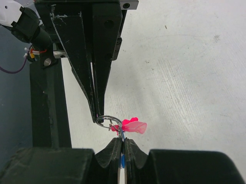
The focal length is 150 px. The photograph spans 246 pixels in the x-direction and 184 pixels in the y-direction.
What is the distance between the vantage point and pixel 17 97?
1.650 ft

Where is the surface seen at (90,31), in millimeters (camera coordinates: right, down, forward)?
(-27, -50, 125)

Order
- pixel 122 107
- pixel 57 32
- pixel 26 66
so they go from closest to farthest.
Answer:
pixel 57 32
pixel 122 107
pixel 26 66

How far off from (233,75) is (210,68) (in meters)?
0.044

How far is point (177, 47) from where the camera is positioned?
14.36 inches

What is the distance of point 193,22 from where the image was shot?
1.193 ft

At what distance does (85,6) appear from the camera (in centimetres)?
10.8

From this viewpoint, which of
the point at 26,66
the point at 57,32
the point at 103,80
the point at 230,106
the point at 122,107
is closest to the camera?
the point at 57,32

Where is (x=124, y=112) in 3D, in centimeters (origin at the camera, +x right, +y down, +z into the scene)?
(0.4, 5.5, 38.5)

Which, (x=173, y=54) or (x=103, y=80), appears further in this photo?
(x=173, y=54)

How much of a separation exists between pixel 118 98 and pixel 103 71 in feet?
0.839

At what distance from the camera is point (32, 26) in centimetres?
43.8

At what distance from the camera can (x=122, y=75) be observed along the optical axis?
41.1 centimetres

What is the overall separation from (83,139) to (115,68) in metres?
0.217

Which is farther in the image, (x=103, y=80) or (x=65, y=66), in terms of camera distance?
(x=65, y=66)

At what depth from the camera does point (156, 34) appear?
0.396 metres

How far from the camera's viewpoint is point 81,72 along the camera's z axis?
14.0cm

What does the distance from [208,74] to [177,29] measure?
0.448 ft

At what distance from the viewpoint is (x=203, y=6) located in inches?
14.24

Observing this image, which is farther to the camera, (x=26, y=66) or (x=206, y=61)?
(x=26, y=66)

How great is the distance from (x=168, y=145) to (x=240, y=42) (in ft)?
0.870

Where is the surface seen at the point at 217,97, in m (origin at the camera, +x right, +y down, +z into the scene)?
(0.195, 0.012, 0.307)

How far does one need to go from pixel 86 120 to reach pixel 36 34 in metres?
0.309
